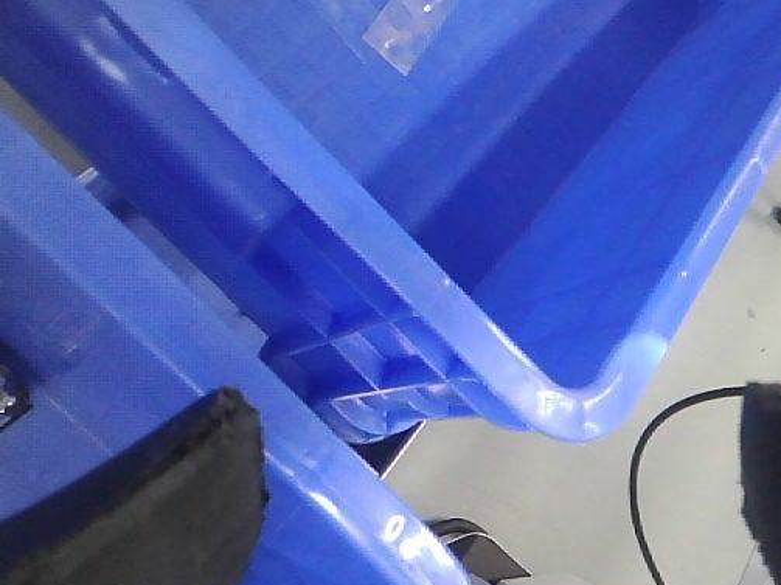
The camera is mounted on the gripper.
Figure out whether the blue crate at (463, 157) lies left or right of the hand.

left

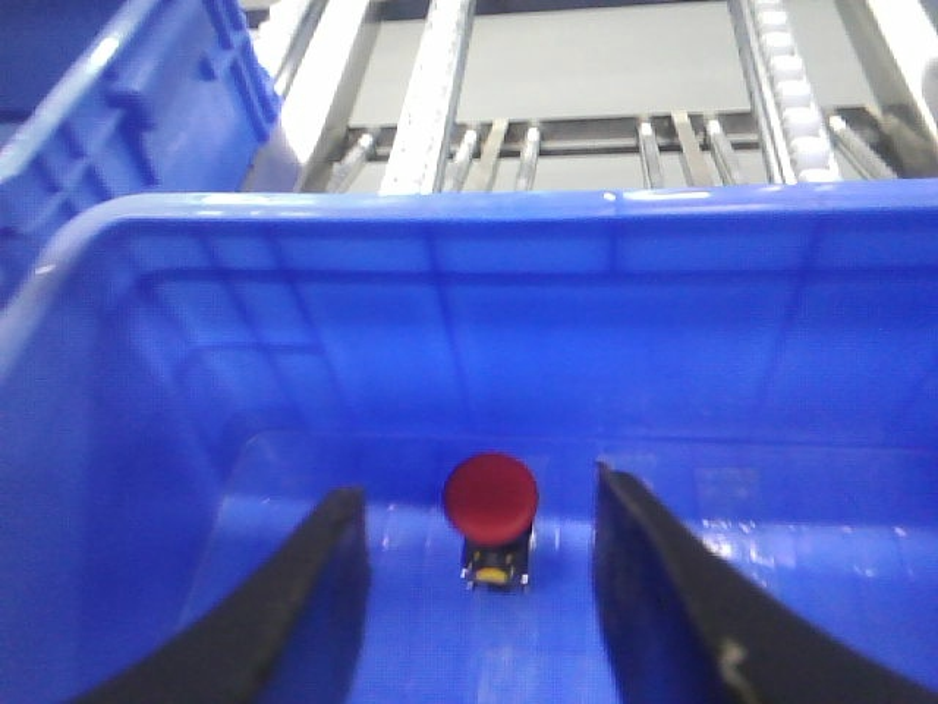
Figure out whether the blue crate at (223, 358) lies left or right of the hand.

left

